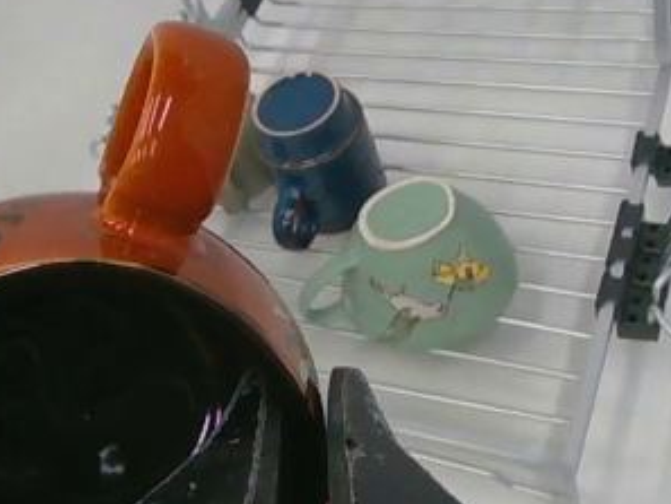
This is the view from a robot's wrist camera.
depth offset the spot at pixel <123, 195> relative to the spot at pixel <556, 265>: -400mm
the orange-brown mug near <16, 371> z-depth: 151mm
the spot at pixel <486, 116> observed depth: 602mm
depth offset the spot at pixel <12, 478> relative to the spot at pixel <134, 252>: 32mm
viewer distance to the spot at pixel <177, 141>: 116mm
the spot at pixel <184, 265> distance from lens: 123mm
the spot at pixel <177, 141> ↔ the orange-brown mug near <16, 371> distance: 60mm
